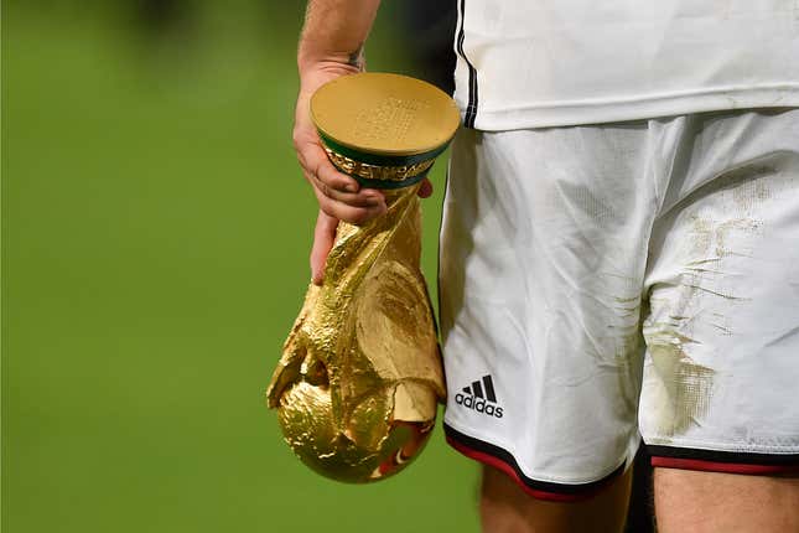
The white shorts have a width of 0.40 metres.
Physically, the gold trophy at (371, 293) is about 0.36 metres in length.
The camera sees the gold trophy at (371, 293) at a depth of 1.61 metres.
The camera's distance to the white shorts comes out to 1.50 metres.
